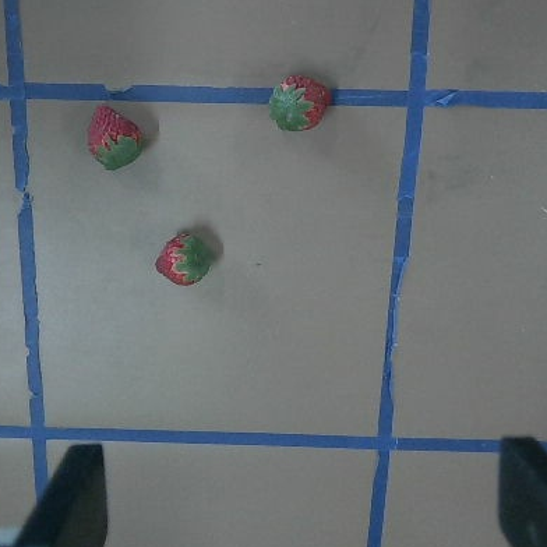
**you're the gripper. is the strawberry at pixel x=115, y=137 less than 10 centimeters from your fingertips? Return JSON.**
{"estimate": false}

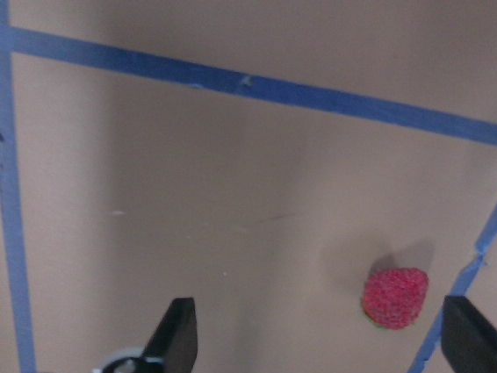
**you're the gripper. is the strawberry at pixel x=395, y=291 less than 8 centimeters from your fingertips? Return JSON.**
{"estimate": true}

